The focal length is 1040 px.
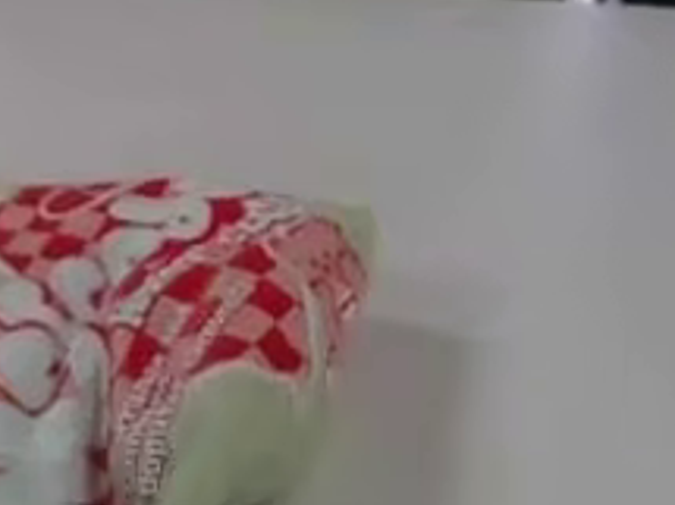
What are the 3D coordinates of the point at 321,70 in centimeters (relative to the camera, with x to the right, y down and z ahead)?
(-1.0, -8.8, 52.6)

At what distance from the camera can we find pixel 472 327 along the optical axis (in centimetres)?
33.8

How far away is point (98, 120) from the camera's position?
477mm

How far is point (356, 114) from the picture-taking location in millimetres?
479

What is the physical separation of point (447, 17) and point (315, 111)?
139 mm

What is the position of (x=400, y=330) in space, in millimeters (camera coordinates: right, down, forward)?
(18, 25, 335)

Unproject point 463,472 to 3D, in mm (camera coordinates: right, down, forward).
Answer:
(32, 58, 279)

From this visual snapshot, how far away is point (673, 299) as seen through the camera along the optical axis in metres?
0.352

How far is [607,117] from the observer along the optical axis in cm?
47.3

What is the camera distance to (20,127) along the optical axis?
1.557ft

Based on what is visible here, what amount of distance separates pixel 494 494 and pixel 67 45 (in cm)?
39.0

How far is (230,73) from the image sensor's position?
523 mm

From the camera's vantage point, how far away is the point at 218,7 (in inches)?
23.95

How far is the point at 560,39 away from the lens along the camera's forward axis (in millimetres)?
557

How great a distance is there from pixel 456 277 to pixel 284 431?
0.135 metres

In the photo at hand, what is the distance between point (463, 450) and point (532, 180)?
16.4cm
